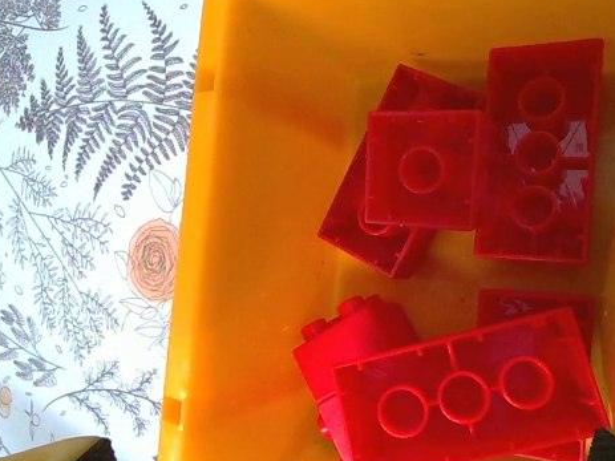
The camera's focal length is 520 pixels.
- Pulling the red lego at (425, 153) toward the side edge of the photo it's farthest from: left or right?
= left
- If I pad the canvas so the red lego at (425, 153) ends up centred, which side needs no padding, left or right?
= left
